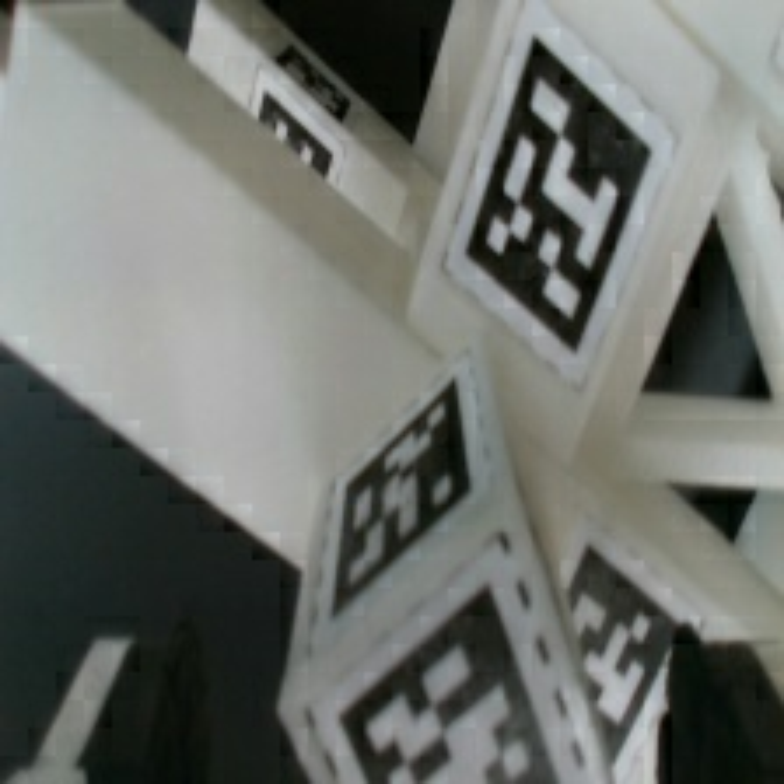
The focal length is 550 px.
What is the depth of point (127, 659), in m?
0.07
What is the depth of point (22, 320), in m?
0.09
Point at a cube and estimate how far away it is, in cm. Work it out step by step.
Location: (432, 642)
Endpoints: (292, 647), (541, 565)
Size in pixels = √((541 − 292)² + (647 − 565)²) = 262 px
Actual size ≈ 3.0 cm
Depth = focal length × actual size / size in pixels = 550 × 3.0 / 262 = 6.3 cm
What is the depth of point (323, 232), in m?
0.09
